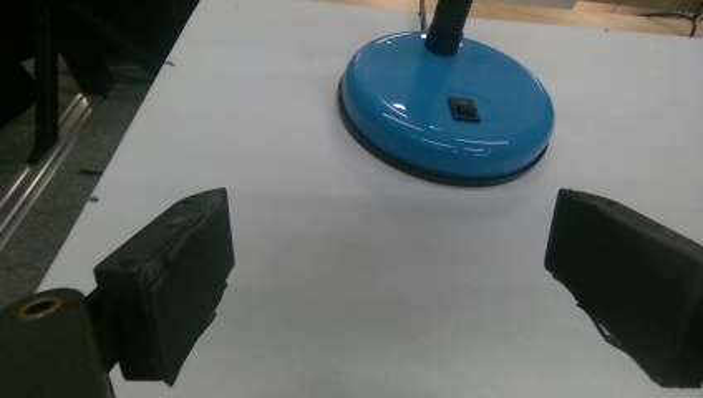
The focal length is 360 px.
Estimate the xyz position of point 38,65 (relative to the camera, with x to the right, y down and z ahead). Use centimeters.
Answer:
(-90.4, -38.7, 103.3)

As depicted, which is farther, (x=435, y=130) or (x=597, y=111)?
(x=597, y=111)

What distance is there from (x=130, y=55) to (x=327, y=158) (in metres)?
1.304

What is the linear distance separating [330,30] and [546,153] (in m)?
0.201

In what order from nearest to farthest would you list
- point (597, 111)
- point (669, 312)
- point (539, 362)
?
point (669, 312), point (539, 362), point (597, 111)

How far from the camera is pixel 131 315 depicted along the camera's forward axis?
2.38 inches

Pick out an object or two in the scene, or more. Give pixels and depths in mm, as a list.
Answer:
- switch (463, 108): 209 mm

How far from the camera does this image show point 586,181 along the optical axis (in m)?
0.220

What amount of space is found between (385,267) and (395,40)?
0.173 metres

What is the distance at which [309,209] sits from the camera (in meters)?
0.182

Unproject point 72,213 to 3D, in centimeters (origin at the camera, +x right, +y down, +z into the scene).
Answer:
(-73.3, 3.6, 93.6)

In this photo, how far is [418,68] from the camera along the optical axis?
0.235m

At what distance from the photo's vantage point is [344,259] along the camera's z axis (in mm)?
166

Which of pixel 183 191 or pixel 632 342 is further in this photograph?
pixel 183 191

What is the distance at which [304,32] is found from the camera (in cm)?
30.2

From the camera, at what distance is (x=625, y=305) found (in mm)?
75

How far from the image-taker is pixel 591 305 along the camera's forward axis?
0.274 ft

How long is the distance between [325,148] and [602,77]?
0.869 feet
